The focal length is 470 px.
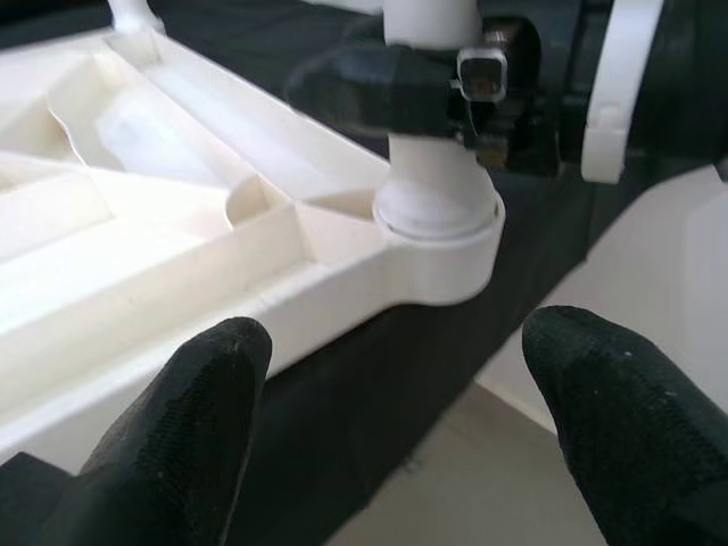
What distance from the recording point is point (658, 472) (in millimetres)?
63

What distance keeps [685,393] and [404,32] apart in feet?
0.37

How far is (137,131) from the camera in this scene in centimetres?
33.1

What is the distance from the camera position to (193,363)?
2.98 inches

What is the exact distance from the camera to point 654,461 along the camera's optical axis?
64 mm

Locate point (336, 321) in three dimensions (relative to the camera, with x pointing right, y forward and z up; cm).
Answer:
(-1.3, 18.3, -1.9)

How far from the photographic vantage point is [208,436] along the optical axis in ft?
0.23

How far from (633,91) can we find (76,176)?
25.4 centimetres

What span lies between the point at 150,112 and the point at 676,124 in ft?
1.14

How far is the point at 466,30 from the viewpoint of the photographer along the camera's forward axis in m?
0.12

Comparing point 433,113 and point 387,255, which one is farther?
point 387,255

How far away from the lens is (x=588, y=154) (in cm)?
12.4

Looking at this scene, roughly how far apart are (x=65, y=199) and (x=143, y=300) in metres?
0.11

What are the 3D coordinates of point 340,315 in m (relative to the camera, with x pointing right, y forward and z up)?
(-0.011, 0.183, -0.016)

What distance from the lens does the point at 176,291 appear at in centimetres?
18.4

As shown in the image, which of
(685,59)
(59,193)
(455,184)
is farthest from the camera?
(59,193)

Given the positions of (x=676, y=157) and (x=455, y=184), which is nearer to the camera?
(x=676, y=157)

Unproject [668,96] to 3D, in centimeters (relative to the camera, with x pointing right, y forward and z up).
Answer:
(7.2, 11.1, 4.3)

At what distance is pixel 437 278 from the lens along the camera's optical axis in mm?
187

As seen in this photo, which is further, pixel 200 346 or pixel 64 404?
pixel 64 404

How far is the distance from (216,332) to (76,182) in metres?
0.21

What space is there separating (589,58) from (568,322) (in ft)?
0.23

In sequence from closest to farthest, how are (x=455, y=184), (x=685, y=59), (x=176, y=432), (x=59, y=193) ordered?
(x=176, y=432) < (x=685, y=59) < (x=455, y=184) < (x=59, y=193)
